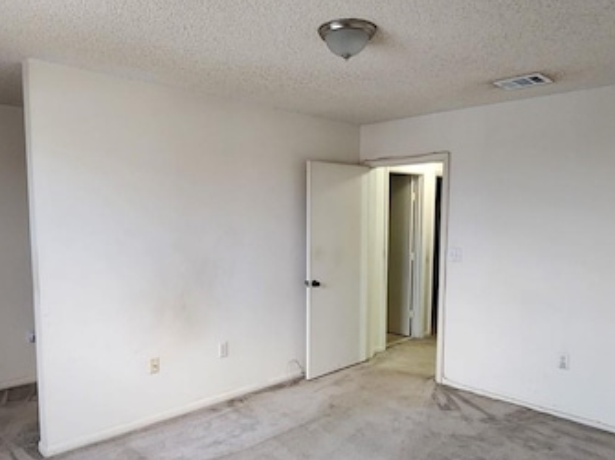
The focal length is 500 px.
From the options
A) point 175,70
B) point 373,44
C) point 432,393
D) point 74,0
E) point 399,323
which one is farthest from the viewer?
point 399,323

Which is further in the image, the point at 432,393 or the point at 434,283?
the point at 434,283

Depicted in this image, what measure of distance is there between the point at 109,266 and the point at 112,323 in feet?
1.23

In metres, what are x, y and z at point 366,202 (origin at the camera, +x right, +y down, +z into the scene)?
(0.57, -0.25, 4.91)

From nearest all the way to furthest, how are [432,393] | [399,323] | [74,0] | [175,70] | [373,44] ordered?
1. [74,0]
2. [373,44]
3. [175,70]
4. [432,393]
5. [399,323]

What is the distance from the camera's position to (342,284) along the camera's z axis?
15.3ft

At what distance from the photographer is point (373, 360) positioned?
16.5ft

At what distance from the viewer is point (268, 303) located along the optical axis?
4.20 m

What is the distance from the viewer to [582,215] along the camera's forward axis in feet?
11.5

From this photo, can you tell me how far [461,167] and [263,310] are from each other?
2.01 meters

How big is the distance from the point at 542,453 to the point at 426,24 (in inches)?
101

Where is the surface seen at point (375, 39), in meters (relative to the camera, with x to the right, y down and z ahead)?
(0.34, -0.94, 2.57)

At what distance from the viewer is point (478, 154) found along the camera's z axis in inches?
160

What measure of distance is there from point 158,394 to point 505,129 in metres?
3.24

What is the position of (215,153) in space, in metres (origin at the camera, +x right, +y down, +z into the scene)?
(-0.69, -0.56, 3.78)

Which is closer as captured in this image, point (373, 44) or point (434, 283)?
point (373, 44)

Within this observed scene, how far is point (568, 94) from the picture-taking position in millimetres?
3584

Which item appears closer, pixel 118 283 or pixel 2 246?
pixel 118 283

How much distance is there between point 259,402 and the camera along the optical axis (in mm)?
3822

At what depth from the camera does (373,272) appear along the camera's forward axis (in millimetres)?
5167

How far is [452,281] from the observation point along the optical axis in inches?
166

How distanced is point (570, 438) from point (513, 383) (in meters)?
0.67

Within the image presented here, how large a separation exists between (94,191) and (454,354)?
308 cm
